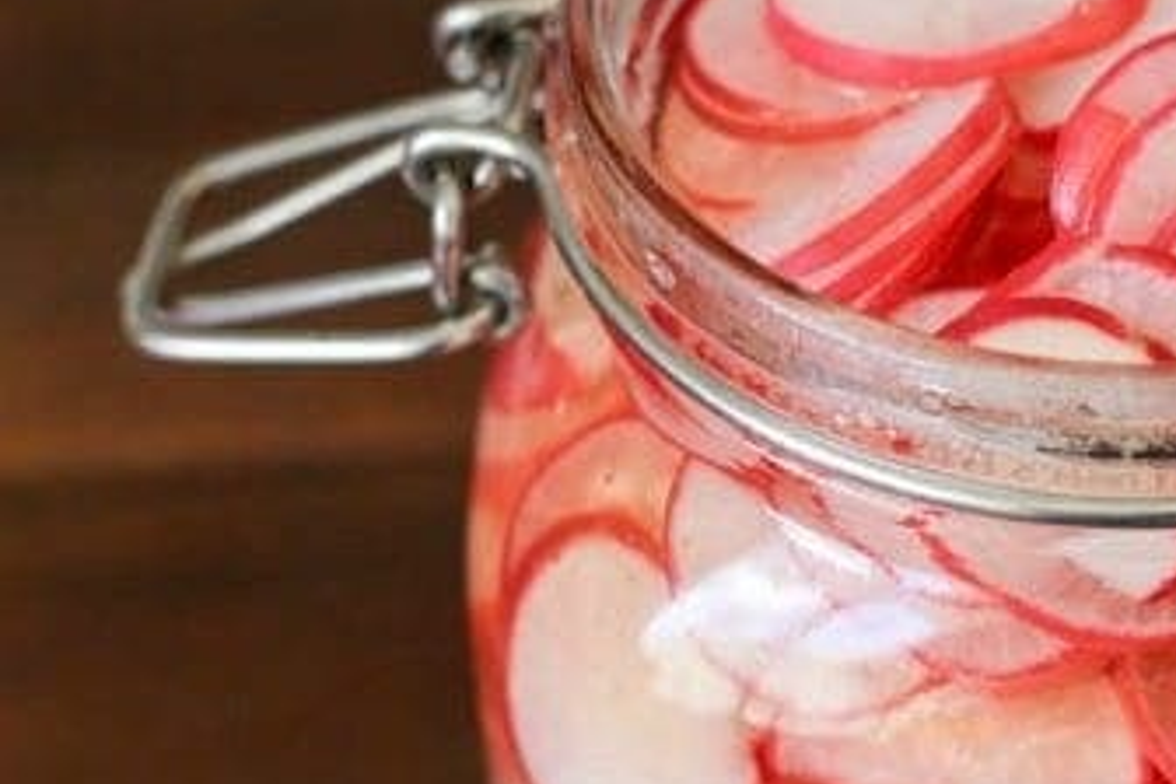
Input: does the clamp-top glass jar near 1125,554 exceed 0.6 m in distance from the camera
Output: no
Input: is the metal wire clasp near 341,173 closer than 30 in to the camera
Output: yes
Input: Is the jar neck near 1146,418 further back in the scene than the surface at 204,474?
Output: no
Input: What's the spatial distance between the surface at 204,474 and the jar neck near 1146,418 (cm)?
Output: approximately 18.5 cm
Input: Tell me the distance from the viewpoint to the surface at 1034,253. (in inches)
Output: approximately 18.3 in
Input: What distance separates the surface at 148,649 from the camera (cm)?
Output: approximately 58.3 cm
